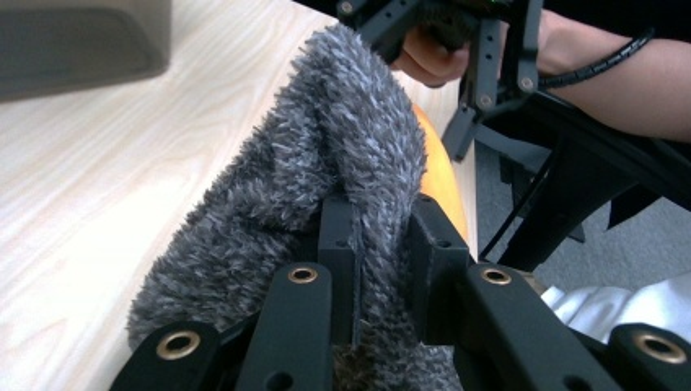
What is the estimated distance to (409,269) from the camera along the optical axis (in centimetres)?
8.9

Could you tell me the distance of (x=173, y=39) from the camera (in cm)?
35.0

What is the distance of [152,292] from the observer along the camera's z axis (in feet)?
0.353

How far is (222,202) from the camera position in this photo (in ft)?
0.383

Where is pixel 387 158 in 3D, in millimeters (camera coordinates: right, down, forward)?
(11, -10, 94)

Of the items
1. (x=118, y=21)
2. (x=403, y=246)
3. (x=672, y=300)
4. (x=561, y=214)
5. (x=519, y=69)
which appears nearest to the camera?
(x=403, y=246)

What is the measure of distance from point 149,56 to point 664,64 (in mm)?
438

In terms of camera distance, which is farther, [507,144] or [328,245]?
[507,144]

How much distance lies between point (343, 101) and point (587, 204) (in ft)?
1.494

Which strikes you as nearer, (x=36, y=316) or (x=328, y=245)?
(x=328, y=245)

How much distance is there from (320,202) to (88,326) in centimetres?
16.2

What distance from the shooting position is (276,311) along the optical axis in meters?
0.060

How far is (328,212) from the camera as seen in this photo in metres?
0.090

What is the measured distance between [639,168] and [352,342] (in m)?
0.433

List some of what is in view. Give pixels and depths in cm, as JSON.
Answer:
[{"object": "orange plush", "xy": [444, 175], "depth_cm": 15.2}, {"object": "wooden table", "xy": [106, 171], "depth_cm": 23.9}]

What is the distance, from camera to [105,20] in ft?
0.810

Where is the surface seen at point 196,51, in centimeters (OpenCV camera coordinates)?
(-14.8, -14.3, 34.9)

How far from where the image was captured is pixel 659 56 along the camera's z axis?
30.2 centimetres
